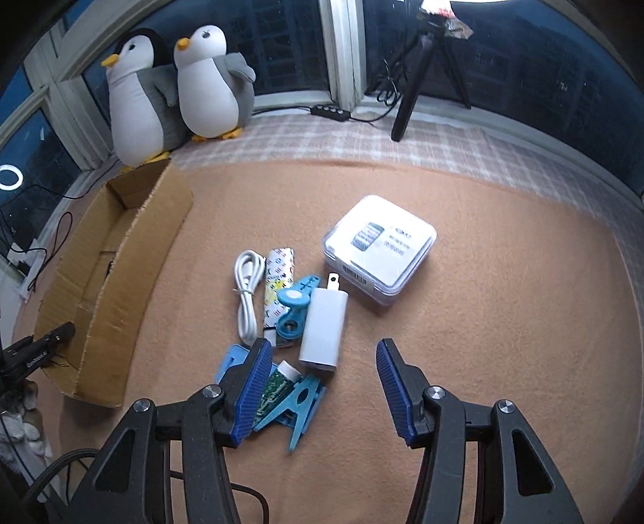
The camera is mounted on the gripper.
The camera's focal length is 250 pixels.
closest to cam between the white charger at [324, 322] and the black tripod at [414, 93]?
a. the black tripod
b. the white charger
b

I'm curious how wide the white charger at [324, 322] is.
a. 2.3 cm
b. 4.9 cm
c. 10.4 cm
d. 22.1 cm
a

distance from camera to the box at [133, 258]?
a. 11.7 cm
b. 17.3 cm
b

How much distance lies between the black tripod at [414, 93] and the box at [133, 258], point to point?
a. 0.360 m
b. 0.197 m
a

